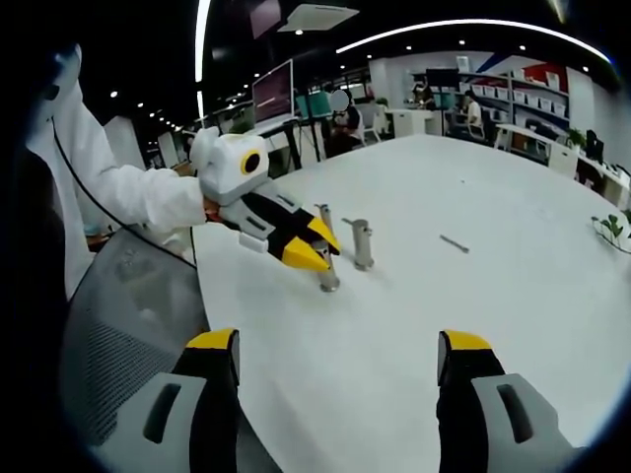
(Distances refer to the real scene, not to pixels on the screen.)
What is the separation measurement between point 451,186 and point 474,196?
0.067 meters

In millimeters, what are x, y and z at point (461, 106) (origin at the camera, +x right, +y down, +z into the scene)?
(2828, -2872, 3073)

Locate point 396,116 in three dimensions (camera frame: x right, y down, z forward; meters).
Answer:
(1.181, -2.178, 3.036)

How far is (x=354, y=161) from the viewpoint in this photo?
67.4 centimetres

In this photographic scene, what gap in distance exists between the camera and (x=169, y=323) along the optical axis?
0.660ft

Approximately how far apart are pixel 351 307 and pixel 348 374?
78 millimetres

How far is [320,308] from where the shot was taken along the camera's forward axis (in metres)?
0.230

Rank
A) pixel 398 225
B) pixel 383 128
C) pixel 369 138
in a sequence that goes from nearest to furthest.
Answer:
pixel 398 225 → pixel 369 138 → pixel 383 128

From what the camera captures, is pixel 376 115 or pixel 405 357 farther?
pixel 376 115

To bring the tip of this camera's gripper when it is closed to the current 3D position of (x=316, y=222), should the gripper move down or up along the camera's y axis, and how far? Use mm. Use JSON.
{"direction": "up", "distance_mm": 84}

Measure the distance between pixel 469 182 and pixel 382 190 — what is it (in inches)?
9.40

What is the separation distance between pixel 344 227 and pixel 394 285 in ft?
0.495

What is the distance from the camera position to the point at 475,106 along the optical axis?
2740 millimetres

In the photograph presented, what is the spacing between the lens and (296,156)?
35.70 inches

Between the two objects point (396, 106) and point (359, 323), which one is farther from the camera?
point (396, 106)

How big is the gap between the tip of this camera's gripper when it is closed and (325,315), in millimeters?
98

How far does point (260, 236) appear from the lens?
0.651 ft

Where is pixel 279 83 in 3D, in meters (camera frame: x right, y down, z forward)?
(-0.189, -0.606, 0.613)

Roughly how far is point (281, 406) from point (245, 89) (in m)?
5.903

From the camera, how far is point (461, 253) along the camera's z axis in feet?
0.826

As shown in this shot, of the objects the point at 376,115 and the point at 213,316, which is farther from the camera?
the point at 376,115

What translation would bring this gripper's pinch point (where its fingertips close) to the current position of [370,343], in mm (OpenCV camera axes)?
(36, 38, 59)

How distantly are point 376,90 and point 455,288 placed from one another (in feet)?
19.939

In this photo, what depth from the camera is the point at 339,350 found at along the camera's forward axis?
0.184 metres

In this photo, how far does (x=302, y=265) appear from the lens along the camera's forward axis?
0.680 ft

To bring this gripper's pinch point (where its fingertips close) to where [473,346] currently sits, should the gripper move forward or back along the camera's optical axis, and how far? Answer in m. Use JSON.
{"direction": "back", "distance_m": 0.050}

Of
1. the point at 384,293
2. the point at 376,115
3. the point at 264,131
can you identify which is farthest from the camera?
the point at 376,115
